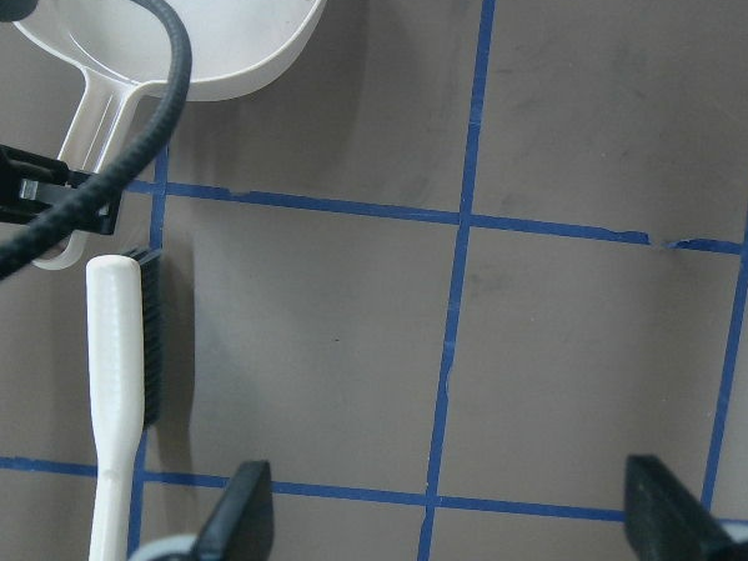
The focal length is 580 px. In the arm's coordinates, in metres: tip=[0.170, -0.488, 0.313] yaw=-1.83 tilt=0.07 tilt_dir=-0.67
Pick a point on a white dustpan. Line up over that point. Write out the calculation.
White dustpan: at (251, 14)
Spot straight below the gripper: (408, 320)
Error right in the picture ≈ -0.118 m
Error up in the picture ≈ 0.242 m
Picture right, in the arm's axes = (cos(yaw), sin(yaw)) = (cos(-1.83), sin(-1.83)) = (-0.256, -0.967)
Picture up, in the arm's axes = (-sin(yaw), cos(yaw)) = (0.967, -0.256)
Move = error right * picture right + error up * picture up = -0.118 * (-0.256, -0.967) + 0.242 * (0.967, -0.256) = (0.264, 0.052) m
Goal = tip + move = (0.170, -0.488) + (0.264, 0.052) = (0.434, -0.436) m
Distance to move = sqrt(0.264^2 + 0.052^2) = 0.269 m
Lined up before moving (within 0.02 m)? 0.269 >= 0.02, so no
